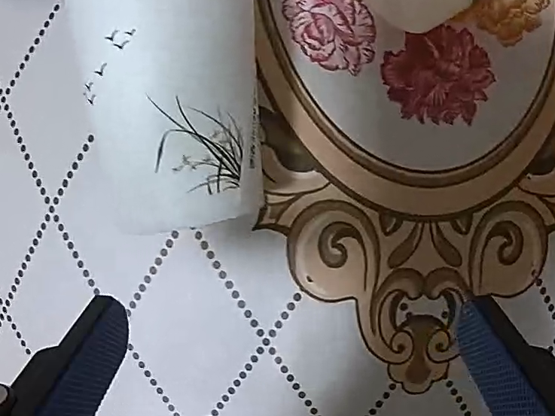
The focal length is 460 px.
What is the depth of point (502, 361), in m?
0.084
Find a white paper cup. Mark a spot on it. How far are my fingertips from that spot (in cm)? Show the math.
Where the fingertips would meet: at (290, 291), depth ≈ 13.1 cm
White paper cup: at (160, 18), depth ≈ 12.9 cm
Ahead = object depth − fingertip depth = 12.9 − 13.1 = -0.2 cm
Right of the fingertips ≈ -3.9 cm
Down from the fingertips ≈ -8.0 cm
Straight-line distance = √(ahead² + right² + down²) = √((-0.2)² + (-3.9)² + (-8.0)²) = 8.9 cm
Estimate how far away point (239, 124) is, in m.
0.147
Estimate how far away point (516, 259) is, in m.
0.183
